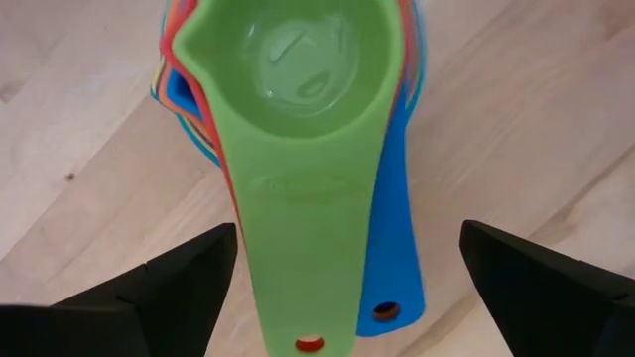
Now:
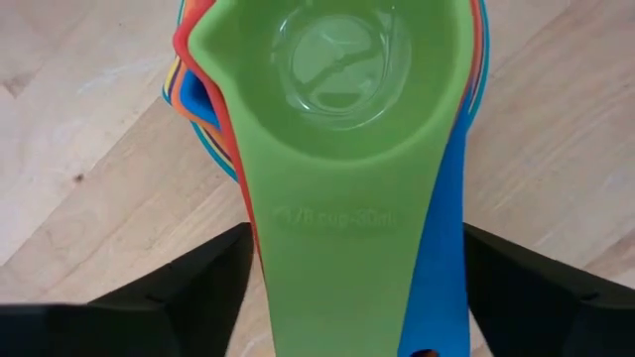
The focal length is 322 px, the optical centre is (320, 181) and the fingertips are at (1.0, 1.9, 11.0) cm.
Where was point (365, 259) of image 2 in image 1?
[326, 220]
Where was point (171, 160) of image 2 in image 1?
[157, 156]
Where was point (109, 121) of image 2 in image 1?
[98, 123]
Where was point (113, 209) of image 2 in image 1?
[104, 205]
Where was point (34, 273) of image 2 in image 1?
[29, 268]
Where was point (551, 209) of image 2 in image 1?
[497, 187]
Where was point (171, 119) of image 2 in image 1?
[155, 120]
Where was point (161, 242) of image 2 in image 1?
[151, 233]
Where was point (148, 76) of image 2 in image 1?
[134, 80]
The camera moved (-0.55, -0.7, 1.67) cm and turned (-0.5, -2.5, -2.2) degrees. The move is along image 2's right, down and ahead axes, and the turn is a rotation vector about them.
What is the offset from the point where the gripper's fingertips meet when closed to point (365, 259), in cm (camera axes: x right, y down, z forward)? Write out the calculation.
Same point in image 1: (326, 220)
Lens distortion: small
With the camera's turn undone = (326, 220) rotated by (0.5, 2.5, 2.2) degrees = (339, 218)
Parallax in y = 218 - 259 = -41 px
Pixels from centre = 218 - 181 = 37 px
Depth = (focal length * move down - pixels from centre * move ahead) / parallax = (322 * (-0.7) - 37 * 1.67) / (-41) = (-225.4 - 61.79) / (-41) = -287.19 / (-41) = 7.0 cm
Right of the camera = (x - centre x) * depth / focal length = (365 - 320) * 7.0 / 322 = 1.0 cm
Down from the camera = (y - centre y) * depth / focal length = (259 - 181) * 7.0 / 322 = 1.7 cm
From the fingertips = (right, down, depth) - fingertips = (1.0, 1.7, 7.0) - (1.0, 1.9, 11.0) = (0.0, -0.2, -4.0) cm
Between the fingers? maybe
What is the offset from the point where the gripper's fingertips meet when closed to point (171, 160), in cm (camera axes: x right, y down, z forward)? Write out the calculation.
Same point in image 1: (157, 156)
Lens distortion: small
With the camera's turn undone = (157, 156) rotated by (0.5, 2.5, 2.2) degrees = (175, 148)
Parallax in y = 148 - 160 = -12 px
Pixels from centre = 148 - 181 = -33 px
Depth = (focal length * move down - pixels from centre * move ahead) / parallax = (322 * (-0.7) - (-33) * 1.67) / (-12) = (-225.4 - (-55.11)) / (-12) = -170.29 / (-12) = 14.2 cm
Right of the camera = (x - centre x) * depth / focal length = (171 - 320) * 14.2 / 322 = -6.6 cm
Down from the camera = (y - centre y) * depth / focal length = (160 - 181) * 14.2 / 322 = -0.9 cm
From the fingertips = (right, down, depth) - fingertips = (-6.6, -0.9, 14.2) - (1.0, 1.9, 11.0) = (-7.6, -2.8, 3.2) cm
Between the fingers? no
